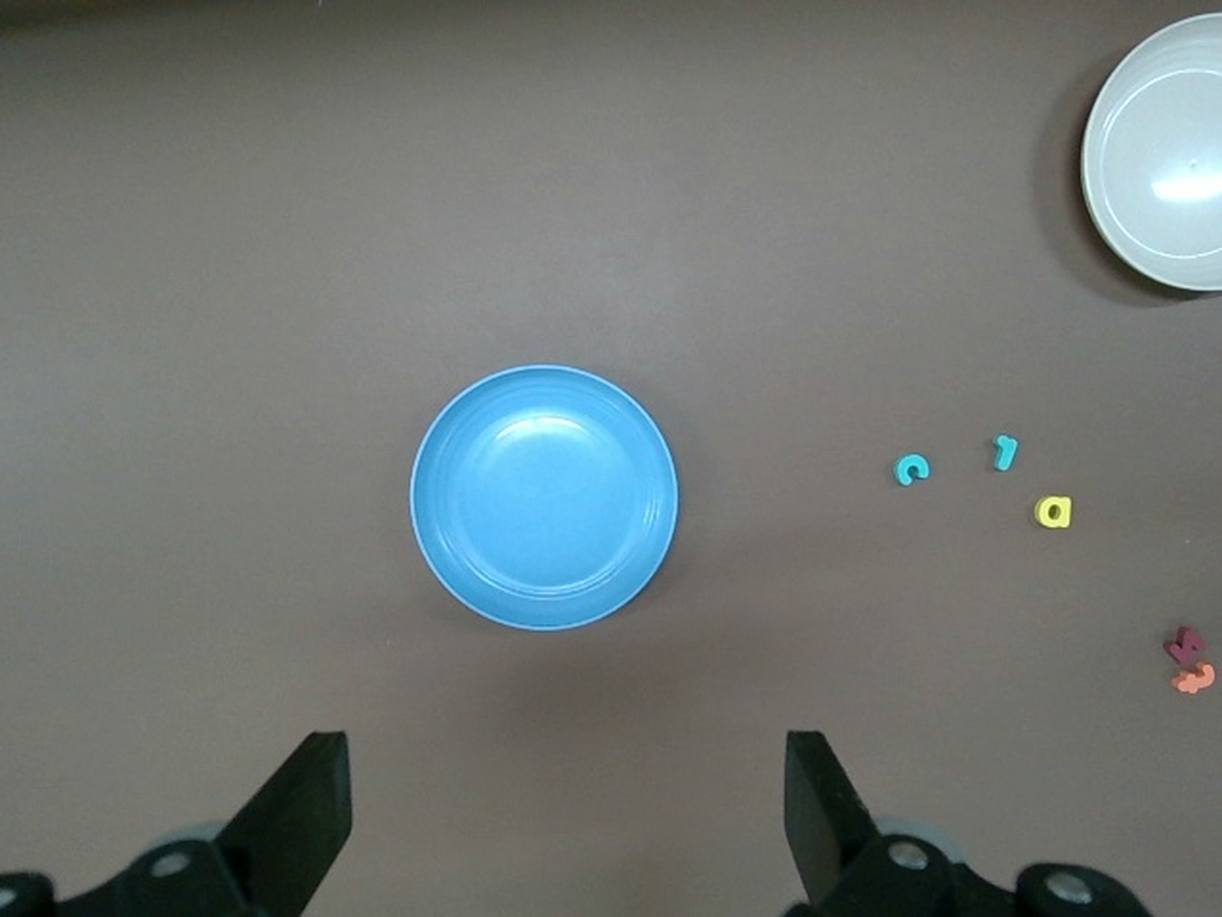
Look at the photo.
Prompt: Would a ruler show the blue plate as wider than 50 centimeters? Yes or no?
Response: no

